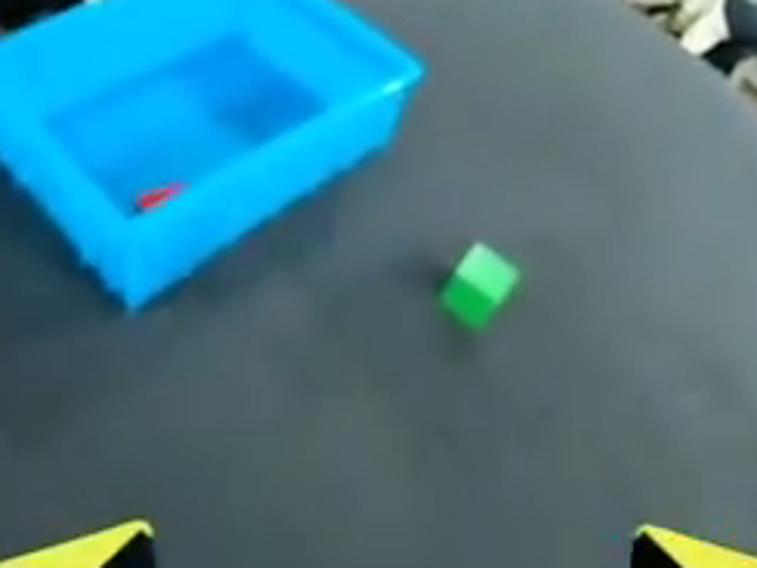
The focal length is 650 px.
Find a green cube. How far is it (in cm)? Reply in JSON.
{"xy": [483, 279], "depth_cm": 36.6}
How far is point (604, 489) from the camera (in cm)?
34.6
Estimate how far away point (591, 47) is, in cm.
65.2
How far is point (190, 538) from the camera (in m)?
0.263
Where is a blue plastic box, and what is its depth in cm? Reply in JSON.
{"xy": [162, 112], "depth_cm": 39.8}
